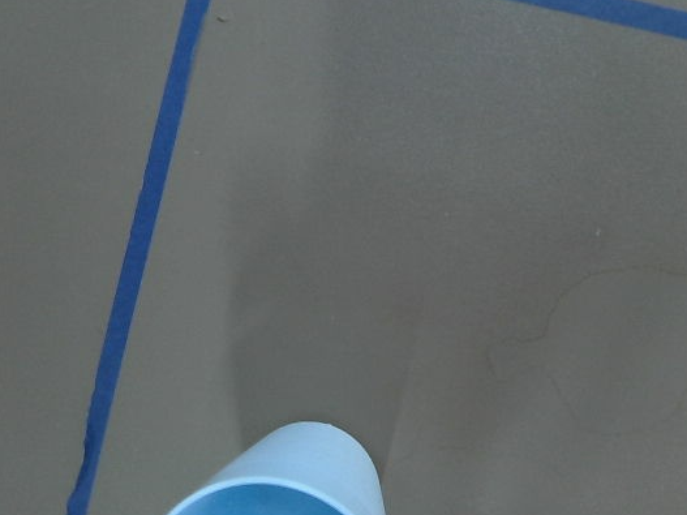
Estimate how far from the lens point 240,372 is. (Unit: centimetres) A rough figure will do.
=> 26 cm.
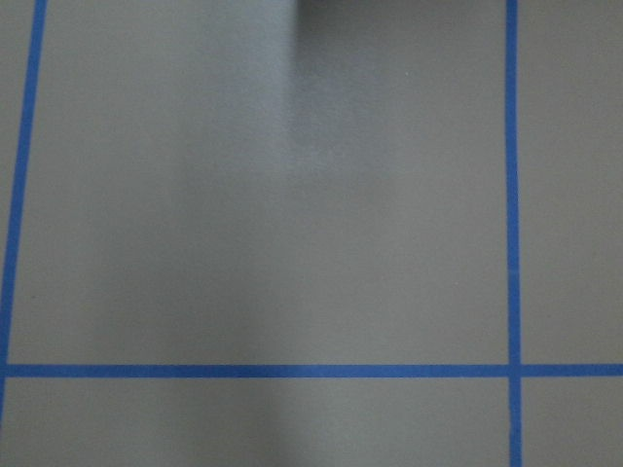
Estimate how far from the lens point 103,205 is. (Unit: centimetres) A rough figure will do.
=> 36 cm.
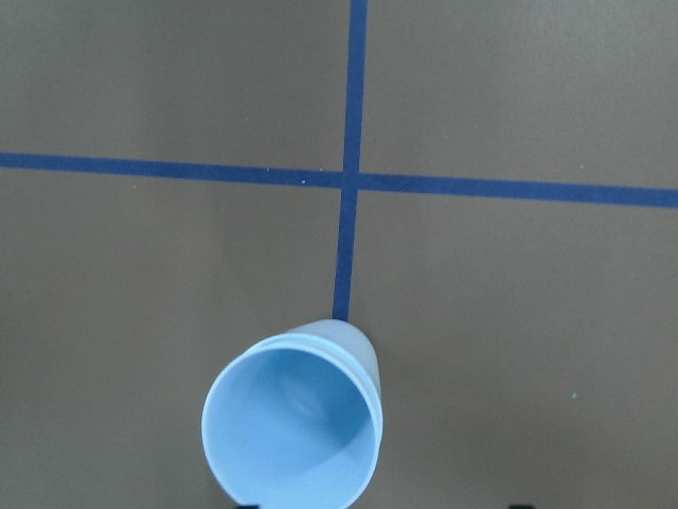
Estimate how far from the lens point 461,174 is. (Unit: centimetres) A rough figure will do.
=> 29 cm.
